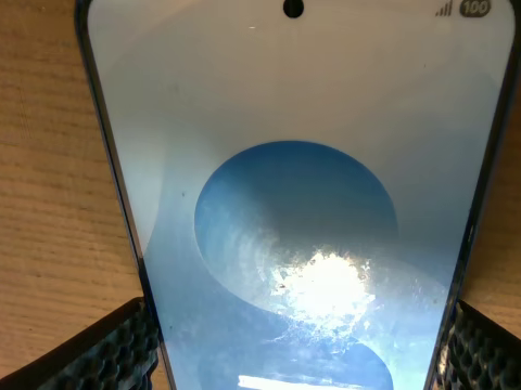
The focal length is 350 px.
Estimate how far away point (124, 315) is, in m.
0.080
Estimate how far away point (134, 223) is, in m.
0.076
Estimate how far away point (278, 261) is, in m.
0.075
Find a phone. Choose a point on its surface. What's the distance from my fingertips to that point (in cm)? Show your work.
Where the fingertips would meet: at (296, 320), depth ≈ 9.5 cm
Phone: at (303, 114), depth ≈ 6.1 cm
Ahead = object depth - fingertip depth = 6.1 - 9.5 = -3.4 cm
Right of the fingertips ≈ 0.1 cm
Down from the fingertips ≈ -4.8 cm
Distance = √(ahead² + right² + down²) = √((-3.4)² + 0.1² + (-4.8)²) = 5.9 cm
